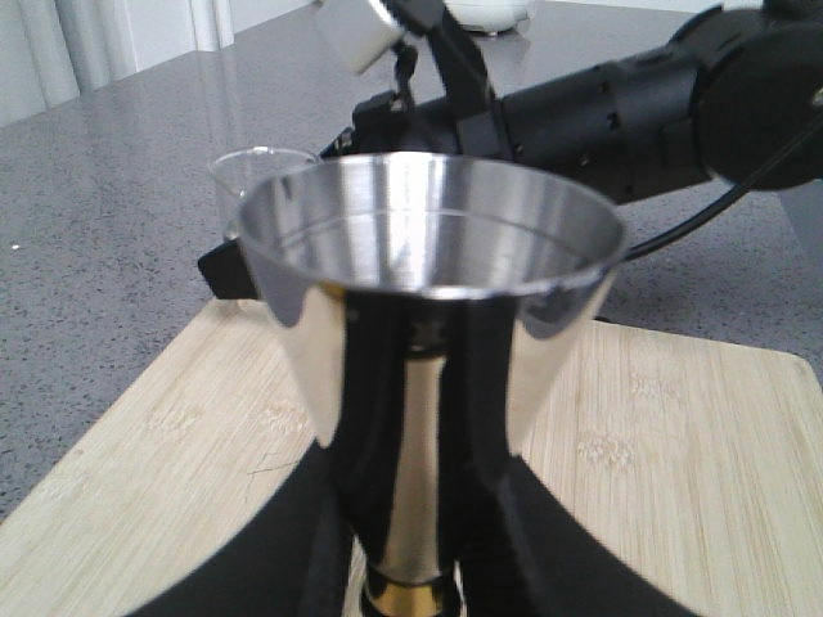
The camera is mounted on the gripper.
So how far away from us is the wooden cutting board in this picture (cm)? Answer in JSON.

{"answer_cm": 23}

